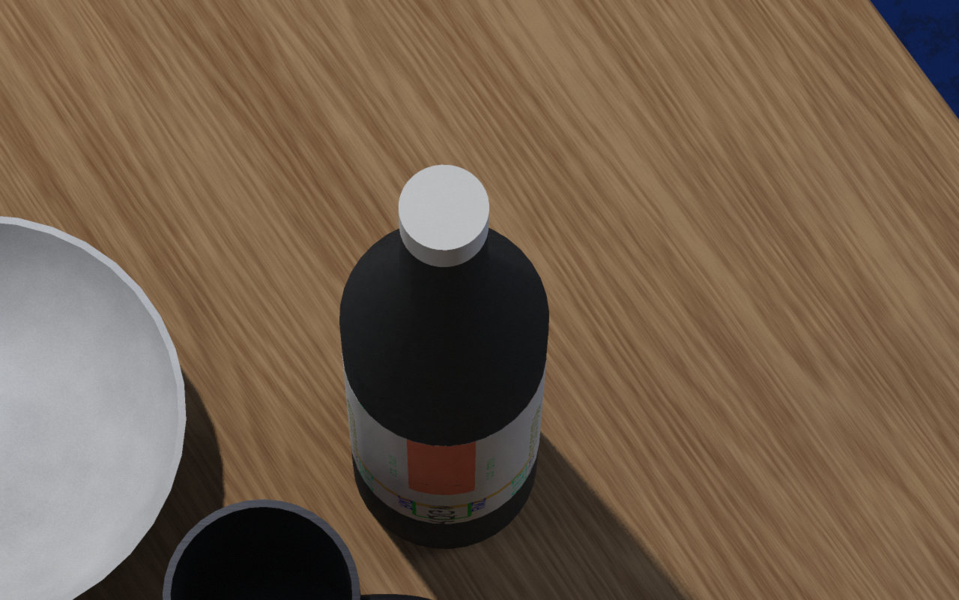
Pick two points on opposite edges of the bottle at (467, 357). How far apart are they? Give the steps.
True size ≈ 7.3 cm
Endpoints: (342, 357), (545, 357)
Size in pixels = 545 − 342 = 203 px
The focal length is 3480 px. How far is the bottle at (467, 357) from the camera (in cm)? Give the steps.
Depth = focal length × true size / size in pixels = 3480 × 7.3 / 203 = 125.1 cm
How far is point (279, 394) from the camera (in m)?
1.444
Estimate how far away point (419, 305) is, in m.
1.204
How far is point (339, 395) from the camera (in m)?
1.444
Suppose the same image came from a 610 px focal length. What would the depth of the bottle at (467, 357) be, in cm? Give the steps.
Depth = focal length × true size / size in pixels = 610 × 7.3 / 203 = 21.9 cm
